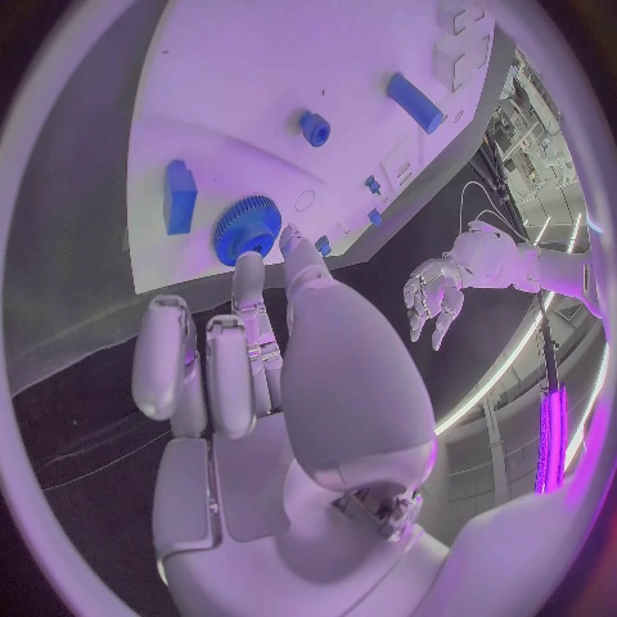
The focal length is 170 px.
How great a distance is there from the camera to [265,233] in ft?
0.410

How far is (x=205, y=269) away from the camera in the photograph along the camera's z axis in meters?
0.146

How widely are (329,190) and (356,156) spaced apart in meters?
0.041

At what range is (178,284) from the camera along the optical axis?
13.7cm

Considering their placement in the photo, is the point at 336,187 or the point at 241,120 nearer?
the point at 241,120

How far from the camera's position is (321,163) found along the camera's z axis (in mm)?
115

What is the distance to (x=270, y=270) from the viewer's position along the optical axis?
238 mm

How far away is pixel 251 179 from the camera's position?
0.102 m

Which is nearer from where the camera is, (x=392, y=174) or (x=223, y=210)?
(x=223, y=210)

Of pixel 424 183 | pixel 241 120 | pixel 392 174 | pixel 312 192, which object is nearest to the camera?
pixel 241 120

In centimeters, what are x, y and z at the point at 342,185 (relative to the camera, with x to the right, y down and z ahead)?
(4.4, -10.8, 17.1)

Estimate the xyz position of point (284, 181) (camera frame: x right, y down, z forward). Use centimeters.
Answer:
(-1.4, -7.9, 12.3)

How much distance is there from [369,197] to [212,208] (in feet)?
0.726

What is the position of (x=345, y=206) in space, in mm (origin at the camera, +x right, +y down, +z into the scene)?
(57, -109, 214)

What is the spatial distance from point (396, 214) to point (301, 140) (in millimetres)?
421

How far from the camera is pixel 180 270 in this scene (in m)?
0.125

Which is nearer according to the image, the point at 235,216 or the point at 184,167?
the point at 184,167

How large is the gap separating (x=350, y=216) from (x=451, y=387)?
4.375 ft

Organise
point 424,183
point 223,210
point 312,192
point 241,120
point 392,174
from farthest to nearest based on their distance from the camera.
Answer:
point 424,183 → point 392,174 → point 312,192 → point 223,210 → point 241,120

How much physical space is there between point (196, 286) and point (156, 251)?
0.228 ft

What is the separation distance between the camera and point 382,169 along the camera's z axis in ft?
0.591

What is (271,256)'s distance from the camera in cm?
20.5

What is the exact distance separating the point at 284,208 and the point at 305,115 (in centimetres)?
8.3
